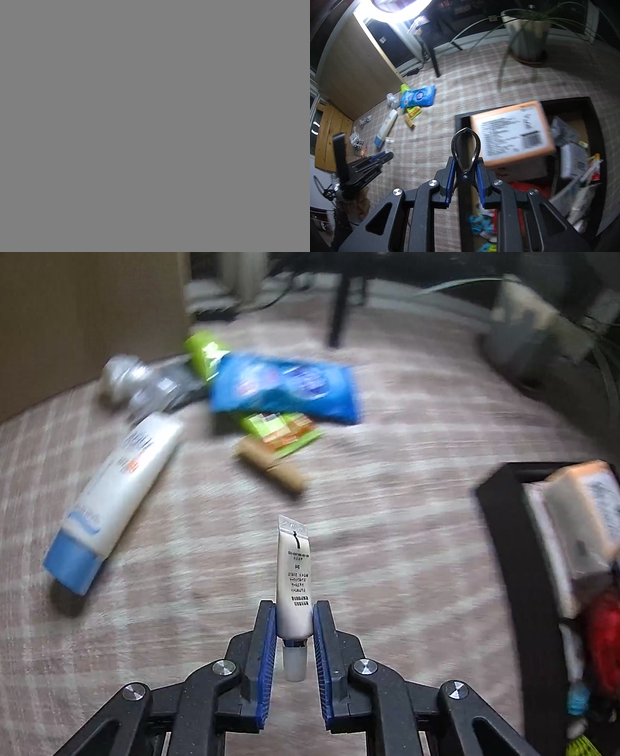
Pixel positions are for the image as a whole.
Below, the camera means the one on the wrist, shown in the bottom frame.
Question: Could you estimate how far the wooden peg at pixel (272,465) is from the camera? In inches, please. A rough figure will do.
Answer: It's about 8 in away.

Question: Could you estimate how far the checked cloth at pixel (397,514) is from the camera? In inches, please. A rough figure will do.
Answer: It's about 9 in away.

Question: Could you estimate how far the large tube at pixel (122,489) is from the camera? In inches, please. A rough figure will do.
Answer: It's about 7 in away.

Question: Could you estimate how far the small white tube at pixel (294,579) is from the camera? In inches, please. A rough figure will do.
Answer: It's about 5 in away.

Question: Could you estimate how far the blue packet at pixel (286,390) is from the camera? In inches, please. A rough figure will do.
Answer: It's about 9 in away.

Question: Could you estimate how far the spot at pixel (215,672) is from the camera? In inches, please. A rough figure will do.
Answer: It's about 3 in away.

